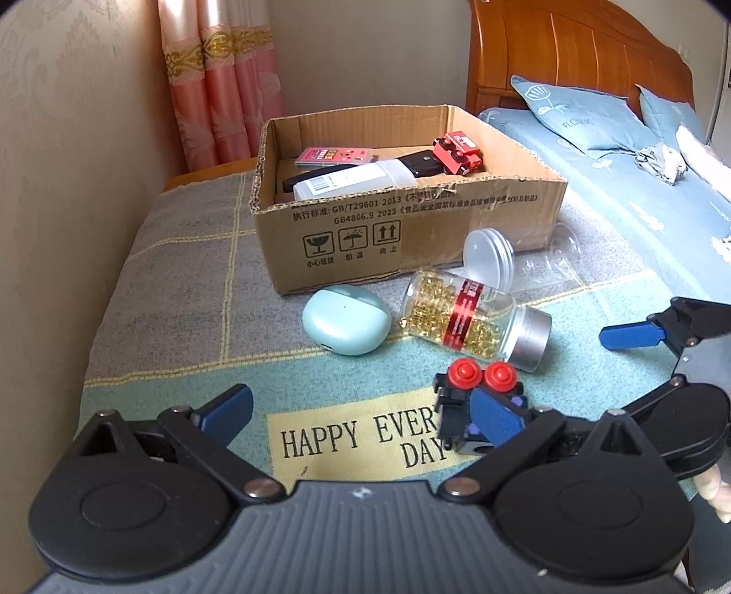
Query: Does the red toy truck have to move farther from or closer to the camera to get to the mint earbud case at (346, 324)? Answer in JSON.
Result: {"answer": "closer"}
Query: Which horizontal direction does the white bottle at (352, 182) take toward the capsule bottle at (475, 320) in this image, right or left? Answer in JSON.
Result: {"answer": "right"}
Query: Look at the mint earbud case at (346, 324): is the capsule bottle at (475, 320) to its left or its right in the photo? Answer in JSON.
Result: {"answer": "right"}
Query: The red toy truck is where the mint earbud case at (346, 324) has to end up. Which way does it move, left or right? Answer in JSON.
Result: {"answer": "right"}
